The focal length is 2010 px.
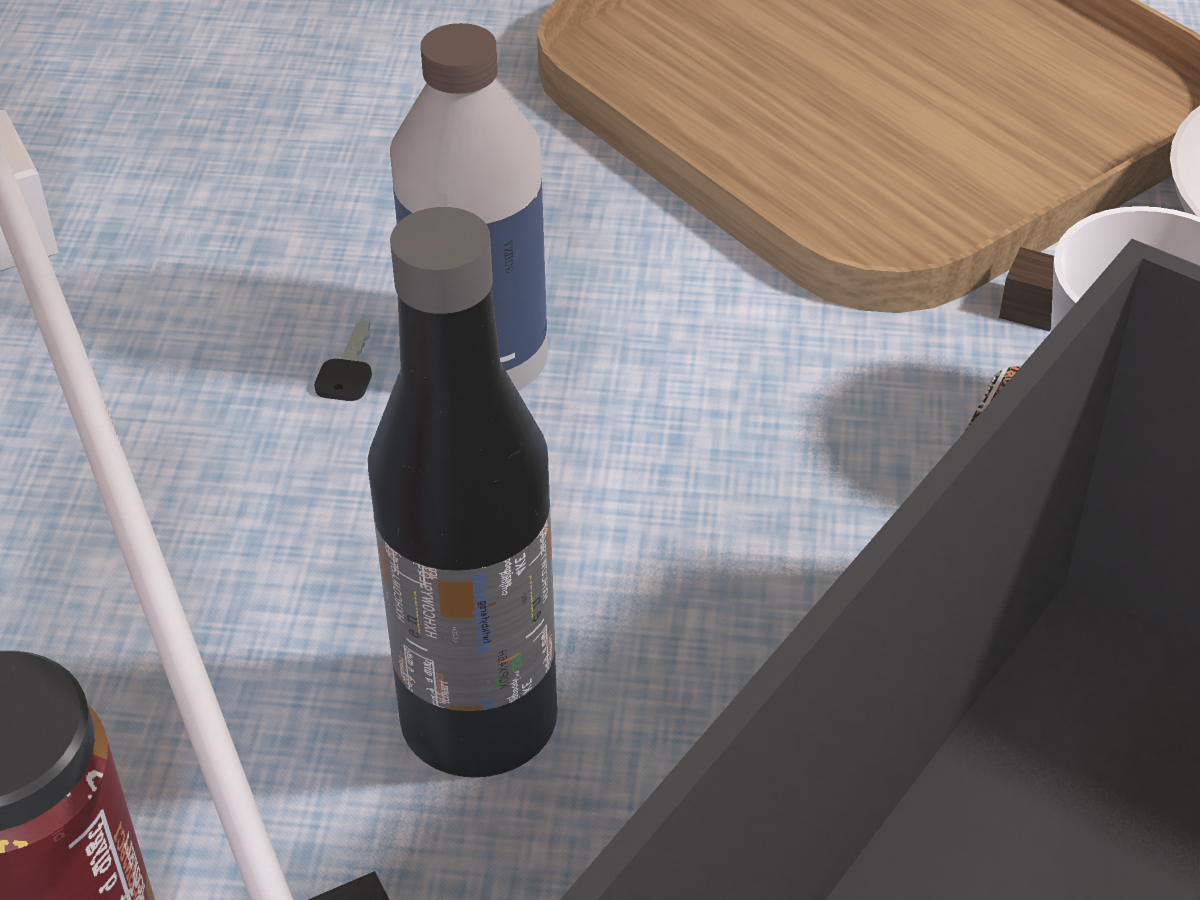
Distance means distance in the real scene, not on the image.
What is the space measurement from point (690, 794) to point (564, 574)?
0.287m

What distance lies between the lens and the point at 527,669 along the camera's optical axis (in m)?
0.713

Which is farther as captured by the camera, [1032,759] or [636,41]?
[636,41]

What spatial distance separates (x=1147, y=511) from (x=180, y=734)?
374mm

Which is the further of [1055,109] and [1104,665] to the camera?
[1055,109]

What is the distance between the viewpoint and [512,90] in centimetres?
105.5

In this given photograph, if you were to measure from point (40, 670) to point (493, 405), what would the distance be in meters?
0.160

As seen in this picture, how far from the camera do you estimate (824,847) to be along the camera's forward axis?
0.671 m

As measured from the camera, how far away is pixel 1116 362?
719mm

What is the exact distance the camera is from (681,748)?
0.753 m

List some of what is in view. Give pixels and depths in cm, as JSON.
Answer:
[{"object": "bottle", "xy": [462, 515], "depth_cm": 64.6}]

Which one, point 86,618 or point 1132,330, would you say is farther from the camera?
point 86,618

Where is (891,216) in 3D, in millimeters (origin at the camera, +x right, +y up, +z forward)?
(141, 113, 973)

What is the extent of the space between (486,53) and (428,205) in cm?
6.7

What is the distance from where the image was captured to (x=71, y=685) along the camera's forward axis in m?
0.605

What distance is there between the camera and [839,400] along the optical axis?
0.886 m

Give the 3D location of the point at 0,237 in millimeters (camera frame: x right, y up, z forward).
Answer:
(-280, 99, 939)

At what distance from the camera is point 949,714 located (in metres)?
0.737
